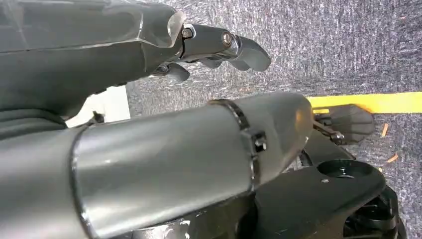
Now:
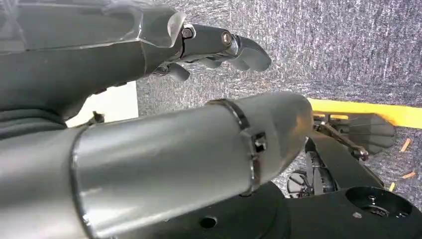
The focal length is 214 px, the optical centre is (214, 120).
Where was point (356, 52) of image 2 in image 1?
[327, 49]
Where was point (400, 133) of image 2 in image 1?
[378, 119]
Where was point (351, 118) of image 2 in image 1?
[331, 111]
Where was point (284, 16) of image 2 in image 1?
[259, 25]
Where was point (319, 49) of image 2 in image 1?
[294, 50]
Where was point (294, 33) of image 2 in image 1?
[270, 38]
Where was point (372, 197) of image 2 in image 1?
[342, 168]
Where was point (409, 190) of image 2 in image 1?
[396, 174]
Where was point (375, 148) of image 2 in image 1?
[358, 137]
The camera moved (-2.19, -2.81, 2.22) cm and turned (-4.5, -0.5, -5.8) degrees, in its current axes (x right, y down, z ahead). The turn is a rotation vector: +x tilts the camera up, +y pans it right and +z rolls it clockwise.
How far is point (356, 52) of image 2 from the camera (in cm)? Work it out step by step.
Match in image 1: (327, 49)
Lens distortion: small
Without the rotation = (327, 49) rotated by (4.5, 0.5, 5.8) degrees = (340, 42)
Shift in x = 340 - 356 = -16 px
Pixels from centre = 340 - 214 = 126 px
Depth = (focal length * move right - pixels from centre * move ahead) / shift = (214 * (-2.19) - 126 * 2.22) / (-16) = (-468.66 - 279.72) / (-16) = -748.38 / (-16) = 46.8 cm
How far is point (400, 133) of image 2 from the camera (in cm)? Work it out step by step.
Match in image 1: (378, 119)
Lens distortion: small
Without the rotation = (378, 119) rotated by (4.5, 0.5, 5.8) degrees = (381, 119)
Shift in x = 381 - 400 = -19 px
Pixels from centre = 381 - 214 = 167 px
Depth = (focal length * move right - pixels from centre * move ahead) / shift = (214 * (-2.19) - 167 * 2.22) / (-19) = (-468.66 - 370.74) / (-19) = -839.4 / (-19) = 44.2 cm
